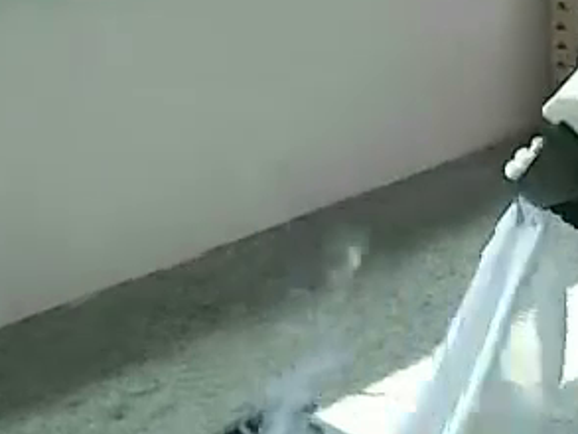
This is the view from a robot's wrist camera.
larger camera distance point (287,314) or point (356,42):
Point (356,42).
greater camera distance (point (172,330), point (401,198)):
Point (401,198).
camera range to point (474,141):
73.2 cm.
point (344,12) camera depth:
63.6 cm.
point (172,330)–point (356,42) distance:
25.1 cm.
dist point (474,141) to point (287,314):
27.2 cm.
